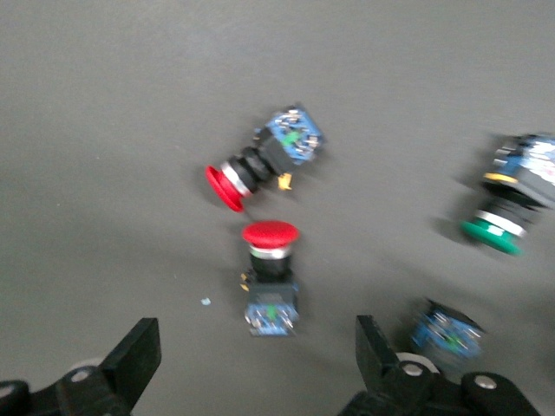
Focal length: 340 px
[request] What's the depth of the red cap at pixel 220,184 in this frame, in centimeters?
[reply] 21.9 cm
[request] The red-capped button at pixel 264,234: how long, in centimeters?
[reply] 3.8 cm
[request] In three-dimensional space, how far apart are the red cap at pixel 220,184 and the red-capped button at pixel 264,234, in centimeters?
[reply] 4.4 cm
